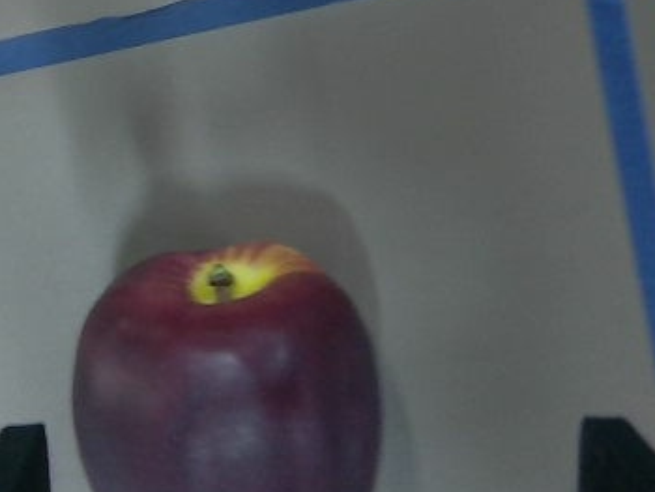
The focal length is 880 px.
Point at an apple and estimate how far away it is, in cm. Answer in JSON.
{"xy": [229, 397], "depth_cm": 19.5}
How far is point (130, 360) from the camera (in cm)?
20.5
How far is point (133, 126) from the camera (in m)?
0.256
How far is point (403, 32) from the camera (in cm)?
24.6
